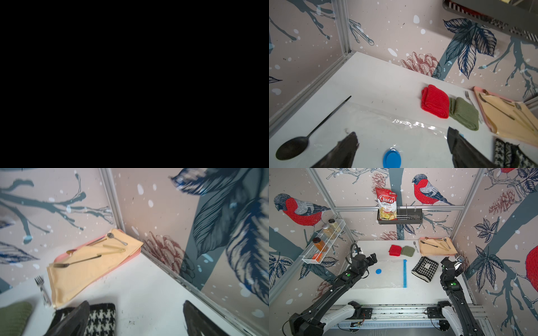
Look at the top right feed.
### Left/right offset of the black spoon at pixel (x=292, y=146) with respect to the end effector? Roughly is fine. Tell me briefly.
Around 28 centimeters to the left.

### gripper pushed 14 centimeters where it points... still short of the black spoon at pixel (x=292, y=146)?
No

